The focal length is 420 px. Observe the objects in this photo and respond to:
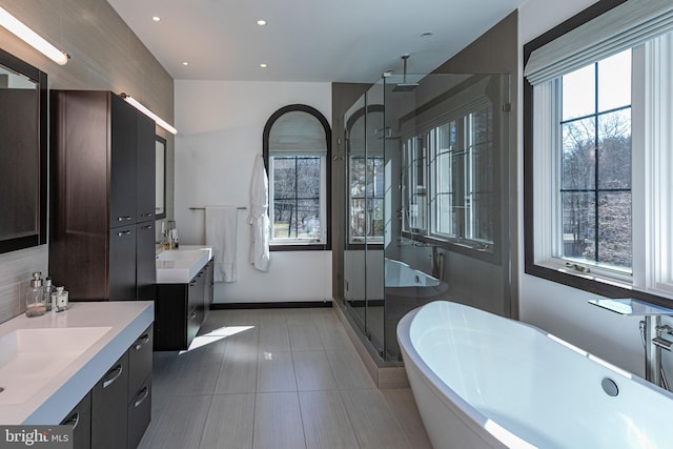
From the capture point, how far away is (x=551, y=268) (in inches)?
106

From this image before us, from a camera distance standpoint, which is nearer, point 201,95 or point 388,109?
point 388,109

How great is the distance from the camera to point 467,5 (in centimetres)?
300

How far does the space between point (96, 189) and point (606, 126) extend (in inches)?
109

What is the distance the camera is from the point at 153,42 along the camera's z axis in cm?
373

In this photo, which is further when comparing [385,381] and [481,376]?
[385,381]

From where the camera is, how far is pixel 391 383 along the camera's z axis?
9.68 feet

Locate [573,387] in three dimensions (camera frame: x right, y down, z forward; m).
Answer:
(1.14, 0.78, 2.03)

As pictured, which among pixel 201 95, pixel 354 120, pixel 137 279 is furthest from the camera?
pixel 201 95

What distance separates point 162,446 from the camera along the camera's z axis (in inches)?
88.3

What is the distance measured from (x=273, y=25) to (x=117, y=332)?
2.66 metres

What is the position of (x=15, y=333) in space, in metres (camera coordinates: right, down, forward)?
(-1.31, 0.45, 1.72)

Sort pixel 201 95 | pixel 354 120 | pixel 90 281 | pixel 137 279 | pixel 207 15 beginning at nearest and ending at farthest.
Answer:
pixel 90 281 → pixel 137 279 → pixel 207 15 → pixel 354 120 → pixel 201 95

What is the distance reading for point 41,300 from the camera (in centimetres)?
201

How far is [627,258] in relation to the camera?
2225 millimetres

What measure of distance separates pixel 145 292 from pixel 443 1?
285 cm

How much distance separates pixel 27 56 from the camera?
2.06 metres

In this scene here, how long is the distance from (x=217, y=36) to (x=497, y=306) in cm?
317

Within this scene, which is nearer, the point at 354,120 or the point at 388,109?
the point at 388,109

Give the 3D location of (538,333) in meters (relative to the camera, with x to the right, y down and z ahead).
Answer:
(1.11, 0.60, 2.32)

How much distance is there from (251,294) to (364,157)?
2312mm

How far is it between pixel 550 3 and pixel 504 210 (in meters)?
1.38

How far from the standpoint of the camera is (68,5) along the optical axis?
8.07 feet
